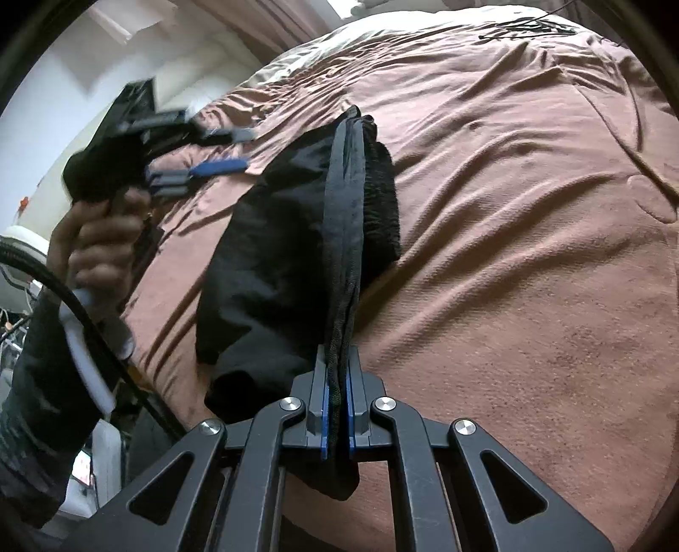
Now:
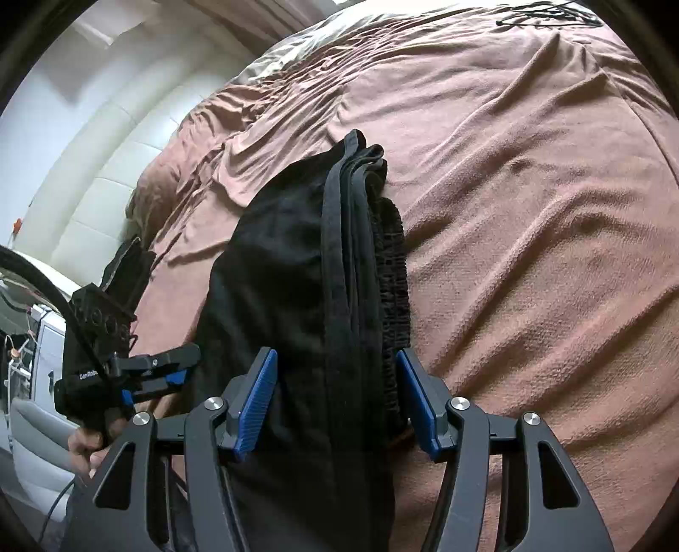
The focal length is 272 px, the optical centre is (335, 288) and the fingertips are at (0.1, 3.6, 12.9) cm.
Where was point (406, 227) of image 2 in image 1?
[394, 160]
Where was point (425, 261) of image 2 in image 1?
[407, 177]
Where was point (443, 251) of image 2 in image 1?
[419, 170]
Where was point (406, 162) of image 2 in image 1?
[395, 132]
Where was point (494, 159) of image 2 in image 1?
[456, 122]
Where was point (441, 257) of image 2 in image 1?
[418, 173]
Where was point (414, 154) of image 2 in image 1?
[401, 127]
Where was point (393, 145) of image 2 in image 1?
[386, 124]
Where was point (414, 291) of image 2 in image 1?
[400, 193]
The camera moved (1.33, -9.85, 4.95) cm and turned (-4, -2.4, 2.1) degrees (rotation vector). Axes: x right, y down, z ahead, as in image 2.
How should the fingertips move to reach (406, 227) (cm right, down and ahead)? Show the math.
Match in image 1: (394, 160)
Lens distortion: too large to triangulate
Depth by eye ≈ 17.6 cm
Right of the camera ≈ 4.8 cm
Down from the camera ≈ -4.1 cm
From the fingertips = (right, down, depth) − fingertips = (4.8, -4.1, 17.6) − (0.1, 3.6, 12.9) = (4.7, -7.7, 4.7) cm
Is that point where the fingertips would close? no
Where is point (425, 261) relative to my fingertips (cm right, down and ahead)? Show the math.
Match in image 1: (407, 177)
Lens distortion: too large to triangulate
Depth by eye ≈ 16.2 cm
Right of the camera ≈ 5.6 cm
Down from the camera ≈ -1.6 cm
From the fingertips = (right, down, depth) − fingertips = (5.6, -1.6, 16.2) − (0.1, 3.6, 12.9) = (5.5, -5.2, 3.3) cm
Is that point where the fingertips would close? no
